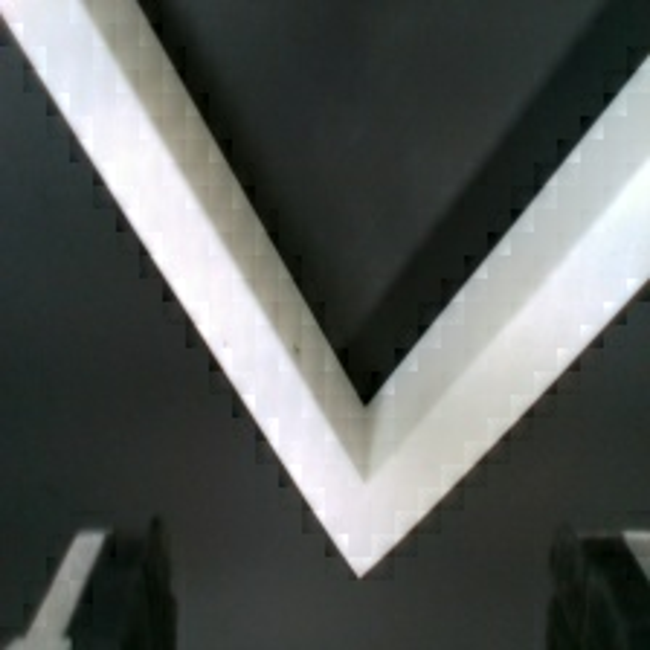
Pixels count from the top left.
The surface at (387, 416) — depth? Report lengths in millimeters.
179
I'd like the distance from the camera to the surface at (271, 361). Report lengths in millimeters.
160
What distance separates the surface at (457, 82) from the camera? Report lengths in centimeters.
15.8
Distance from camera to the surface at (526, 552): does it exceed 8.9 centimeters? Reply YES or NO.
YES
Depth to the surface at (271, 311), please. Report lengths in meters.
0.159
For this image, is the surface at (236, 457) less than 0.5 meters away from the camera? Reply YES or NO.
YES
